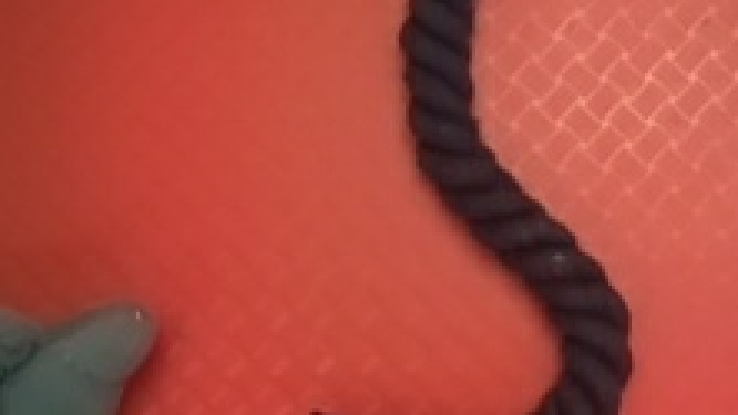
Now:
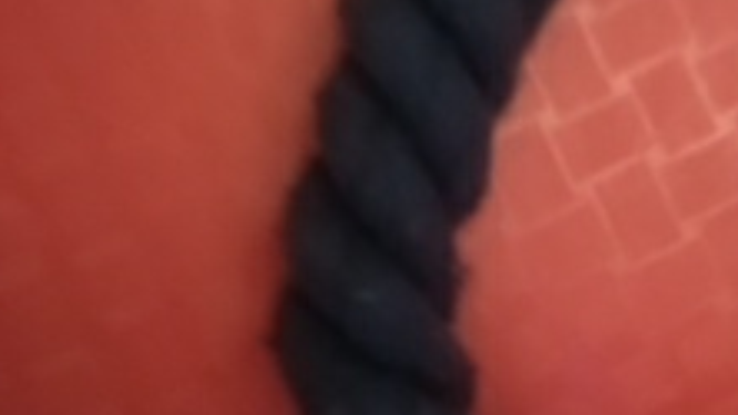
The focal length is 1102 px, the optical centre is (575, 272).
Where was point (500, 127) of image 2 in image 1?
[472, 68]
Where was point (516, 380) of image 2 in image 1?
[512, 158]
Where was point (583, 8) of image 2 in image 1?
[488, 15]
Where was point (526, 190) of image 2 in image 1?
[491, 88]
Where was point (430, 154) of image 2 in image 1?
[448, 83]
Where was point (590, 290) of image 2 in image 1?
[528, 116]
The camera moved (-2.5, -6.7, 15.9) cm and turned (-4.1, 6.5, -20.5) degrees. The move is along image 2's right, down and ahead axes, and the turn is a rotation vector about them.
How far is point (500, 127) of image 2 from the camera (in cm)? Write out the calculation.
Match in image 1: (472, 68)
Lens distortion: small
Corrected for the turn = (472, 68) rotated by (4.1, -6.5, 20.5) degrees = (439, -63)
Shift in y = -63 - 127 = -190 px
Pixels from centre = -63 - 272 = -335 px
Depth = (focal length * move down - pixels from centre * move ahead) / shift = (1102 * (-6.7) - (-335) * 15.9) / (-190) = (-7383.4 - (-5326.5)) / (-190) = -2056.9 / (-190) = 10.8 cm
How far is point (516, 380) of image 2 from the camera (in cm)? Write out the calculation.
Match in image 1: (512, 158)
Lens distortion: small
Corrected for the turn = (512, 158) rotated by (4.1, -6.5, 20.5) degrees = (446, 40)
Shift in y = 40 - 380 = -340 px
Pixels from centre = 40 - 272 = -232 px
Depth = (focal length * move down - pixels from centre * move ahead) / shift = (1102 * (-6.7) - (-232) * 15.9) / (-340) = (-7383.4 - (-3688.8)) / (-340) = -3694.6 / (-340) = 10.9 cm
